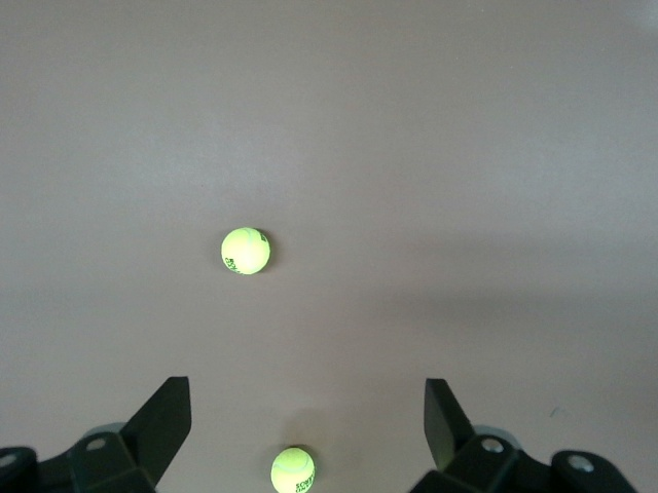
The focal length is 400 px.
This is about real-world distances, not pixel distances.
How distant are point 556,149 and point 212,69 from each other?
517mm

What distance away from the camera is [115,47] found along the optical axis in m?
0.58

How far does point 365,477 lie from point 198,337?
35.8cm

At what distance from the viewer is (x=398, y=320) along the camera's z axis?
61.9cm

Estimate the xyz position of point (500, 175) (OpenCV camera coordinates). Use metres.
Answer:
(0.248, -0.112, 0.587)

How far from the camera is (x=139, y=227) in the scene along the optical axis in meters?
0.61

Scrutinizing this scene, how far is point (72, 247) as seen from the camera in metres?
0.62

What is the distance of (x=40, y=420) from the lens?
0.66m

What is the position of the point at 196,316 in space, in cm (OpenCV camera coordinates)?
(-21.3, 10.4, 62.7)

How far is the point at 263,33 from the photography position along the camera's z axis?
1.865 ft

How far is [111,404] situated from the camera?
650 mm

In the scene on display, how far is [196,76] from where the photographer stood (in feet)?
1.90

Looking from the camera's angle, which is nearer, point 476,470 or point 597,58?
point 476,470

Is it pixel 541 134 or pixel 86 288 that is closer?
pixel 541 134

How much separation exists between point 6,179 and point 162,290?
290mm

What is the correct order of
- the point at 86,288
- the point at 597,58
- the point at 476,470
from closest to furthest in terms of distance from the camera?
the point at 476,470, the point at 597,58, the point at 86,288

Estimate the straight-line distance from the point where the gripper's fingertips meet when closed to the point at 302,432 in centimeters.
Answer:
54.0

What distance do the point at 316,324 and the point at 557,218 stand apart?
399mm

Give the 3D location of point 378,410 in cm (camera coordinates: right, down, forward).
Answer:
(7.5, 25.7, 64.0)

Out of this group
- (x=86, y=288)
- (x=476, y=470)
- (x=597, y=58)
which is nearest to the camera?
(x=476, y=470)

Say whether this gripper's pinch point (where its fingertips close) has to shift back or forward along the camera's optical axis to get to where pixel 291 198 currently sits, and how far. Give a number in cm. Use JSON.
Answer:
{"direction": "forward", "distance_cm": 43.5}

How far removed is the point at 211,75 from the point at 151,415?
56.1cm

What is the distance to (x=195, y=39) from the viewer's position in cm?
57.2

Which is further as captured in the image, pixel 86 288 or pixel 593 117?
pixel 86 288

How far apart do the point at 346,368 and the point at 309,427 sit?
0.392ft

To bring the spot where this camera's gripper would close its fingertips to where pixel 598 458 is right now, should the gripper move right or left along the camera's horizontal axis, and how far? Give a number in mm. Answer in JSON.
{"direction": "right", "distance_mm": 79}

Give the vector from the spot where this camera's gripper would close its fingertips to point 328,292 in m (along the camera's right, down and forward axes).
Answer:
(0.005, 0.001, 0.452)
